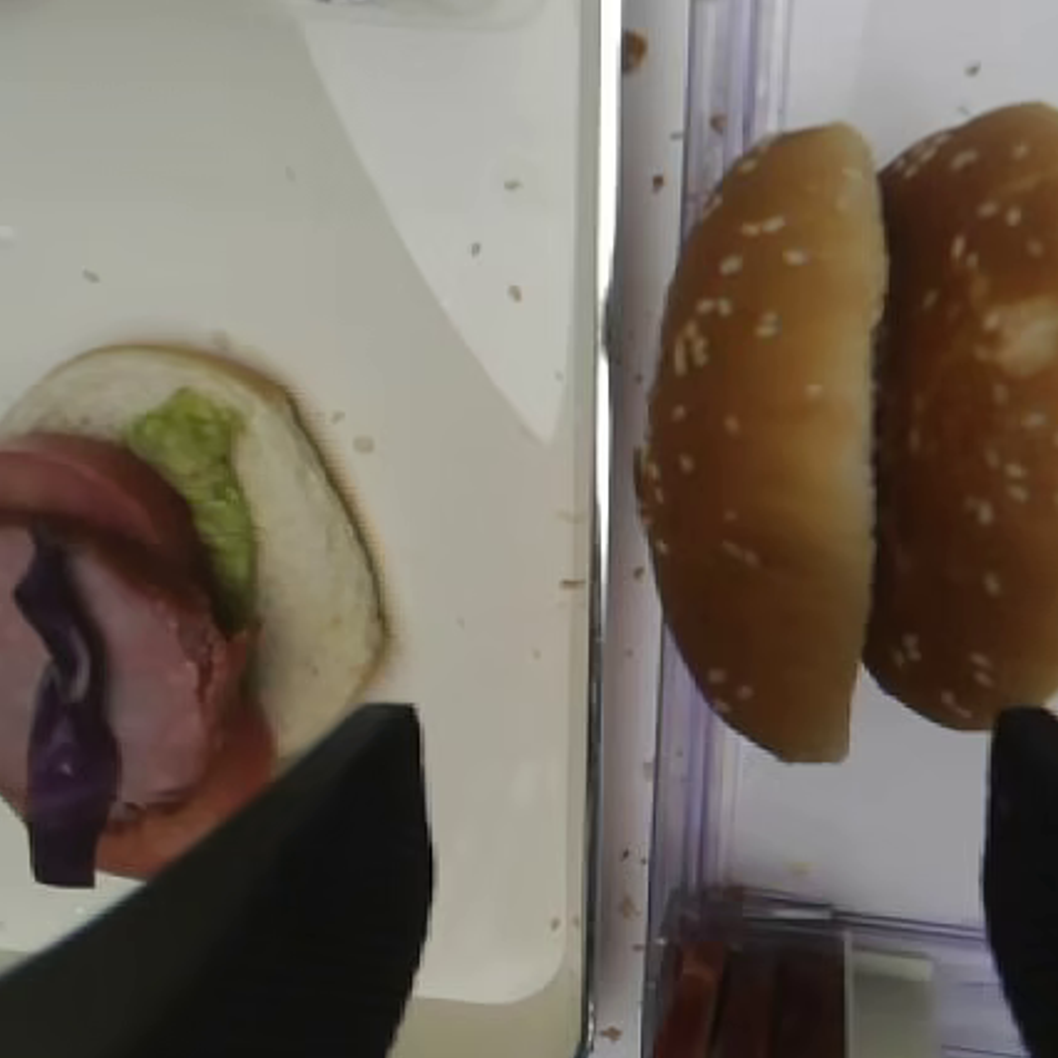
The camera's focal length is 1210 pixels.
Operator: If the plain bun seen at (756, 478) marks the destination, how far should the crumb seen at (634, 45) travel left/right, up/down and forward/back as the camera sees it? Answer in inches.
Robot: 0.8 inches to the right, 3.1 inches down, 3.1 inches back
Operator: The crumb stays where it is. Does the pale bottom bun seen at (319, 609) need to move up or down in the image to get there?
Robot: up
Operator: If the robot picked up the pale bottom bun seen at (319, 609) and set it down at the plain bun seen at (756, 478), would the object move farther from the camera or closer to the camera?
Robot: closer
Operator: To get to the plain bun seen at (756, 478), must the pale bottom bun seen at (319, 609) move right or left in the picture?
Robot: right
